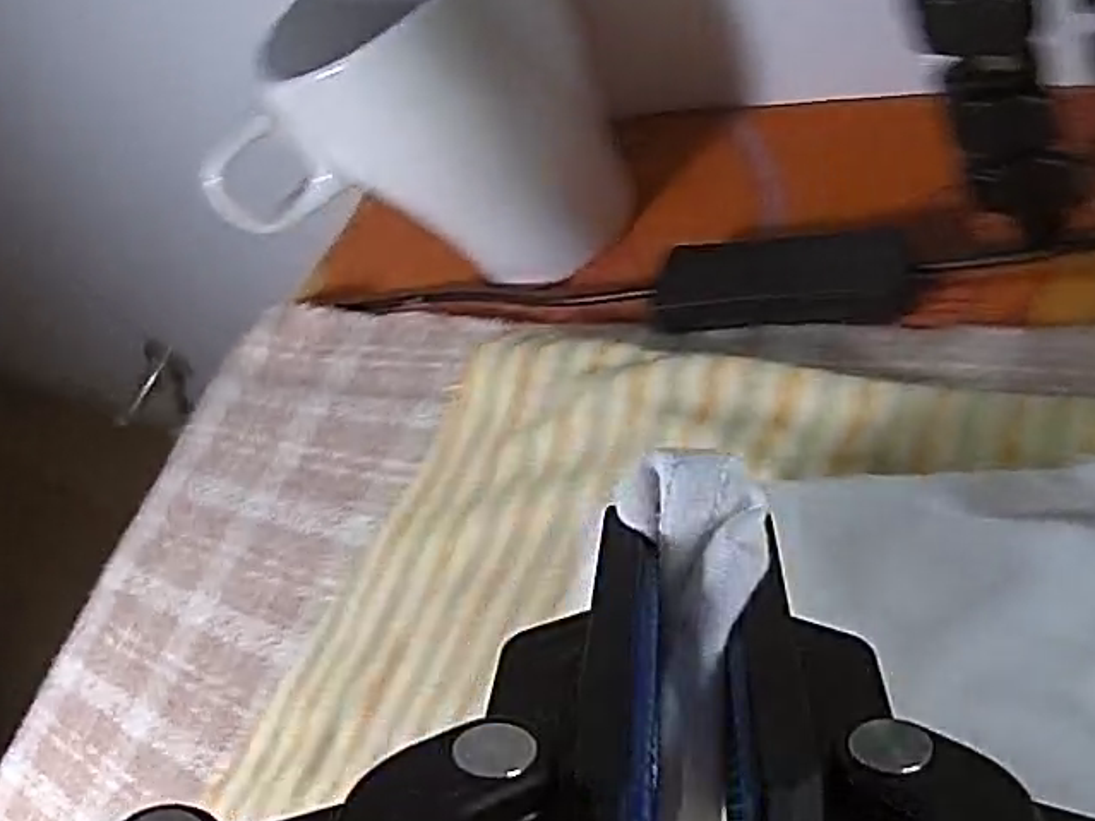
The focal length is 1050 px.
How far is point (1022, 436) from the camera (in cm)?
19.5
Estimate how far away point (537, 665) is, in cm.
9.0
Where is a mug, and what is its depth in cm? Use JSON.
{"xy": [458, 101], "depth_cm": 25.4}
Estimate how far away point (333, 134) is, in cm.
25.4
